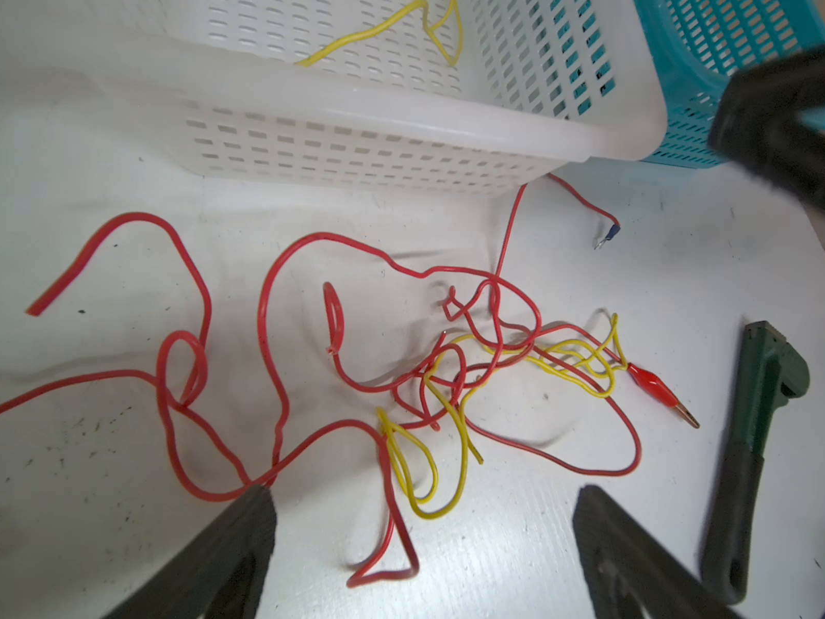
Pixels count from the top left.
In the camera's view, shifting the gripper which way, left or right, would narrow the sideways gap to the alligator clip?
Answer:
right
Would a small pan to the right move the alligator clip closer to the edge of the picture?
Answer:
no
